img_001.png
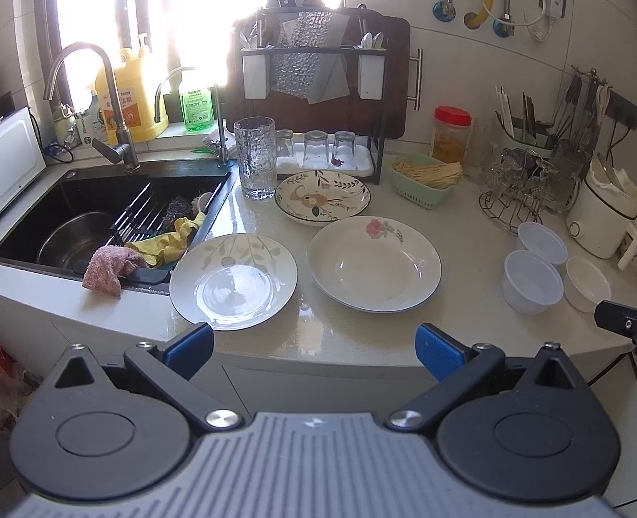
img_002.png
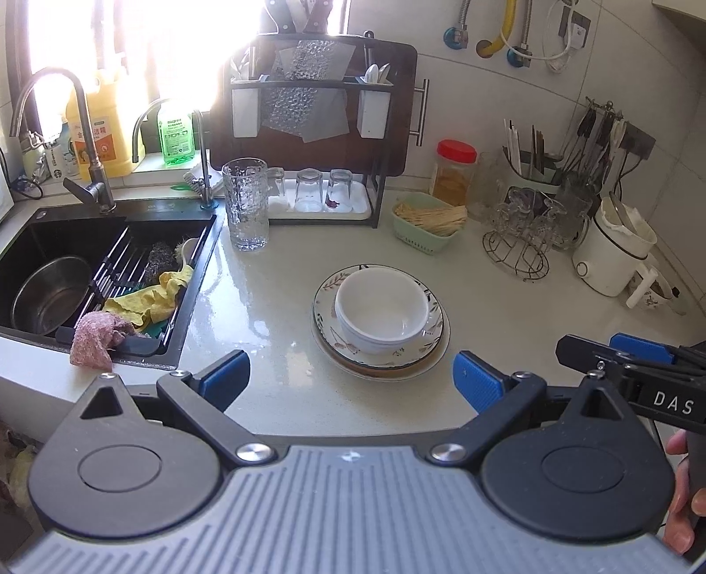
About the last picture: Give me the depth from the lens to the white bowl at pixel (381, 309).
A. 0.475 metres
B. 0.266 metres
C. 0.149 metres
A
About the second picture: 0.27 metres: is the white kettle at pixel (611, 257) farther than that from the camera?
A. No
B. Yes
B
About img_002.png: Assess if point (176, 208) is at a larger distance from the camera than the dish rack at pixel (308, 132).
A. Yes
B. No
A
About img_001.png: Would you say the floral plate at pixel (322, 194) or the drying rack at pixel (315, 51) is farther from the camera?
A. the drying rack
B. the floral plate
B
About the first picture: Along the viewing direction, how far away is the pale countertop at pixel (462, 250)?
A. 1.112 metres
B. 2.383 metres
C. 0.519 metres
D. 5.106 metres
C
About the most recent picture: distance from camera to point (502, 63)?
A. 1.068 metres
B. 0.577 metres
B
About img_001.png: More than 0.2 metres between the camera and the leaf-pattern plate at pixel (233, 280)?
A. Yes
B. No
A
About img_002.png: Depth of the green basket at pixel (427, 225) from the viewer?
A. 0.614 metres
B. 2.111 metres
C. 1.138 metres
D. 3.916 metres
A
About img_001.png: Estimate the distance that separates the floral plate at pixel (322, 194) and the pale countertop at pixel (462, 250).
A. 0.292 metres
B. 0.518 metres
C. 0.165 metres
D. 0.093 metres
A
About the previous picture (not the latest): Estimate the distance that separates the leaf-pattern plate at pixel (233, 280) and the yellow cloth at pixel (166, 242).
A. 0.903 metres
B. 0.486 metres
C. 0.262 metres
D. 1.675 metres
C
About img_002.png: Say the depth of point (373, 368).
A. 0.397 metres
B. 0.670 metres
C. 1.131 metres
A
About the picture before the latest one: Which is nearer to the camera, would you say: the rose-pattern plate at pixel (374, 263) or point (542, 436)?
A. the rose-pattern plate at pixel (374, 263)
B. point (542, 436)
B
